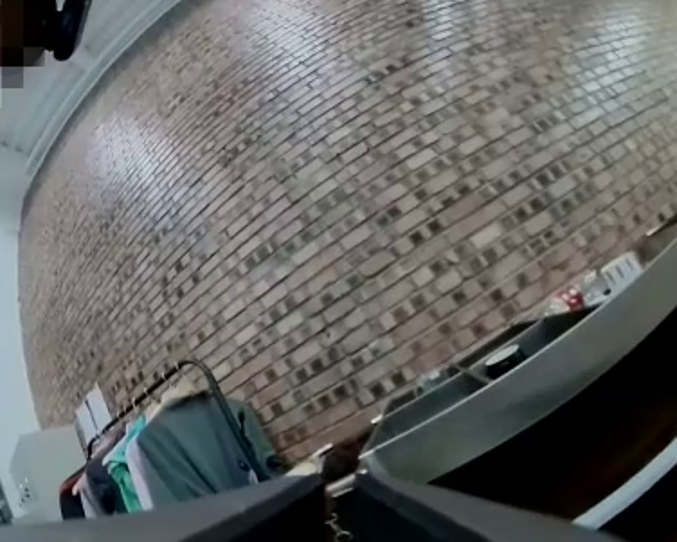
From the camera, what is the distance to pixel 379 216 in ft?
3.108

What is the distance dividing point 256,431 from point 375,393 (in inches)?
17.95

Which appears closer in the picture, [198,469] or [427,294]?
[198,469]

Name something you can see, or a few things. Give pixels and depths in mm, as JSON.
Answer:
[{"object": "brick wall", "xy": [362, 150], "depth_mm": 1033}]

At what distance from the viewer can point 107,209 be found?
1518 millimetres

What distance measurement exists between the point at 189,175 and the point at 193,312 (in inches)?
27.57

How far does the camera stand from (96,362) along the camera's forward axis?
1.257 meters

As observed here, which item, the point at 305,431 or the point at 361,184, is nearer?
the point at 305,431

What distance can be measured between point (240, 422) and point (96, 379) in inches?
51.38

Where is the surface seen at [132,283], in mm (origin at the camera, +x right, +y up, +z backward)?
(-1088, -19, -1261)

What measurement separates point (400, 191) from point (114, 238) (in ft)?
5.305

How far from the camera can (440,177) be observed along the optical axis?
3.037ft

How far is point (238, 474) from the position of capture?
0.628 meters

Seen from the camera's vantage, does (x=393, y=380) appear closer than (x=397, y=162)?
Yes

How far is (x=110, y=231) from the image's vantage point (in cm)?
144.2

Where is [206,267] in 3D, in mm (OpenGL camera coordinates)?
(-563, 31, -1116)

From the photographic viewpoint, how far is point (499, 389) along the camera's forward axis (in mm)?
296

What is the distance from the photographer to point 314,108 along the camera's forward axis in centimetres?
115.7
